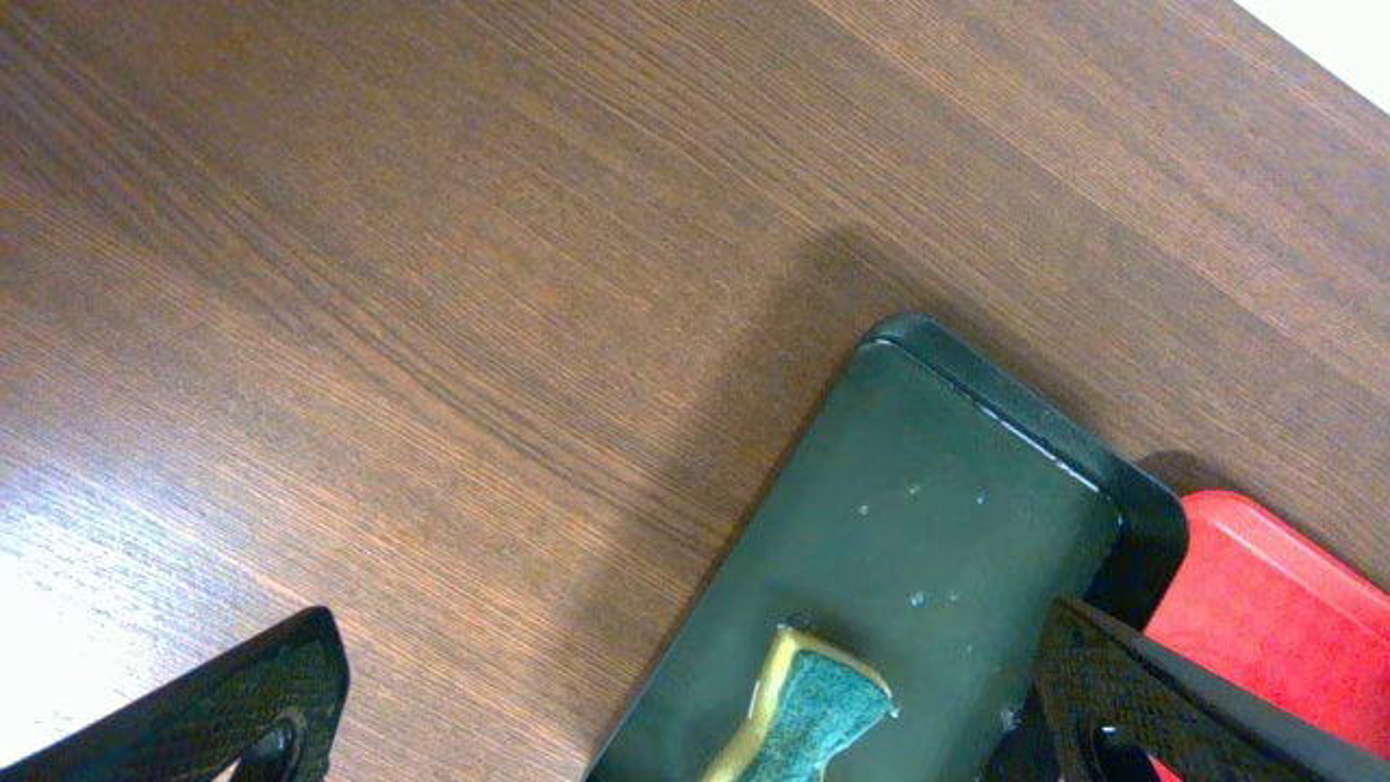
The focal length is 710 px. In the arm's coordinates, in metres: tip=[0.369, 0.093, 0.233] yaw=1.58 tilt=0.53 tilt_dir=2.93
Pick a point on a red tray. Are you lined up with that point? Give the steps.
Red tray: at (1271, 611)
Going straight down, the gripper lands at: (628, 494)
Gap right in the image ≈ 0.347 m
Gap up in the image ≈ -0.063 m
Image right, in the arm's axes = (cos(yaw), sin(yaw)) = (cos(1.58), sin(1.58)) = (-0.009, 1.000)
Image up, in the arm's axes = (-sin(yaw), cos(yaw)) = (-1.000, -0.009)
Move = gap right × image right + gap up × image up = 0.347 × (-0.009, 1.000) + (-0.063) × (-1.000, -0.009) = (0.060, 0.348) m
Target = tip + move = (0.369, 0.093) + (0.060, 0.348) = (0.429, 0.441) m
Length of the move = √(0.060² + 0.348²) = 0.353 m
Lined up (within 0.02 m)? 0.353 ≥ 0.02, so no
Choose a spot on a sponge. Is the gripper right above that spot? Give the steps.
Sponge: at (822, 698)
Going straight down, the gripper lands at: (628, 494)
Gap right in the image ≈ 0.086 m
Gap up in the image ≈ -0.088 m
Image right, in the arm's axes = (cos(yaw), sin(yaw)) = (cos(1.58), sin(1.58)) = (-0.009, 1.000)
Image up, in the arm's axes = (-sin(yaw), cos(yaw)) = (-1.000, -0.009)
Move = gap right × image right + gap up × image up = 0.086 × (-0.009, 1.000) + (-0.088) × (-1.000, -0.009) = (0.087, 0.087) m
Target = tip + move = (0.369, 0.093) + (0.087, 0.087) = (0.456, 0.180) m
Length of the move = √(0.087² + 0.087²) = 0.123 m
Lined up (within 0.02 m)? 0.123 ≥ 0.02, so no
